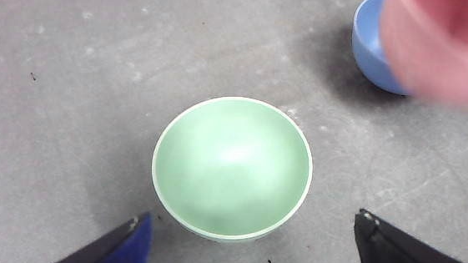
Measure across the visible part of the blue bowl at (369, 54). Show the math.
Actual size ≈ 12.0 cm
Opposite edges: (364, 0), (384, 90)
Size in the image = √((384 − 364)² + (90 − 0)²) = 92 px
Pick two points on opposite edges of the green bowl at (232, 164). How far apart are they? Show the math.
Actual size ≈ 15.0 cm
Opposite edges: (152, 169), (311, 169)
Size in the image = 311 − 152 = 159 px
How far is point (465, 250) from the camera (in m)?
0.396
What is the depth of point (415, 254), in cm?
9.7
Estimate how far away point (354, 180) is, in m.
0.435
